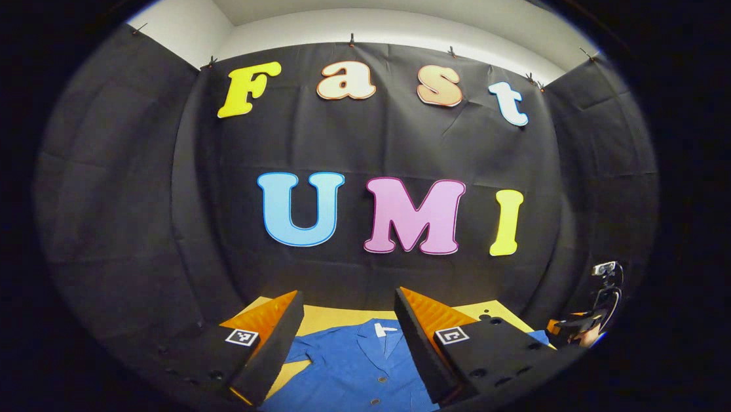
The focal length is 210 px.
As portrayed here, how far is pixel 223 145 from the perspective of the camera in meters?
0.704

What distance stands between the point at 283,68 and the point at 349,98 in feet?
1.170

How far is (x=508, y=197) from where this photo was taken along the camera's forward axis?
69.8 centimetres

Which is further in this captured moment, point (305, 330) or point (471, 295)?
point (471, 295)

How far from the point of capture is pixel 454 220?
713 mm

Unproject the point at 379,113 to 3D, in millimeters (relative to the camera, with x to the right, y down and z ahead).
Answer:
(59, -389, 708)

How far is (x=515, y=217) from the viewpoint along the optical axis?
0.708 metres

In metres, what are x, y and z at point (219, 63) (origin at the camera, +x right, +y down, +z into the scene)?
(-0.739, -0.855, 0.637)

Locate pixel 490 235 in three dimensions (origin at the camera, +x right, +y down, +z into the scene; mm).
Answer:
(500, 135, 722)

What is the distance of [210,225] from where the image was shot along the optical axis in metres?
0.744

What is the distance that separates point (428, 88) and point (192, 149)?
107.0cm

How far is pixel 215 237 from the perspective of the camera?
0.751 meters

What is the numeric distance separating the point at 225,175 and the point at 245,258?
0.410 meters

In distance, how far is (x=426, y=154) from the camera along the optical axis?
2.301ft

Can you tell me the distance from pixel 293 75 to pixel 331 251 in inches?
32.95

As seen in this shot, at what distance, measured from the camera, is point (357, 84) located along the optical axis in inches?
27.22

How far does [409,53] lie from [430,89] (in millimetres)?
238

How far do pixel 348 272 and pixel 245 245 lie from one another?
0.447 m

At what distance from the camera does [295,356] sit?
438mm
